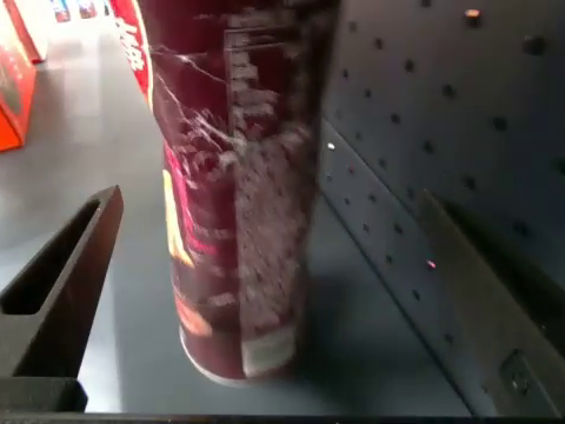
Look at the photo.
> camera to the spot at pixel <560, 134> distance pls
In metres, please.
Close to 0.12 m.
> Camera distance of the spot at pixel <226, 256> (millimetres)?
It's roughly 118 mm from the lens.
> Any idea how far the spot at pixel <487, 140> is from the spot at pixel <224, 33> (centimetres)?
Roughly 10 cm in a straight line.
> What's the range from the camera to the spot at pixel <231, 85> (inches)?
Roughly 3 in.
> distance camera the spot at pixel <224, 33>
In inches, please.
3 in, roughly.
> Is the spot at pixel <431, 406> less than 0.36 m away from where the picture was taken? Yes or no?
Yes
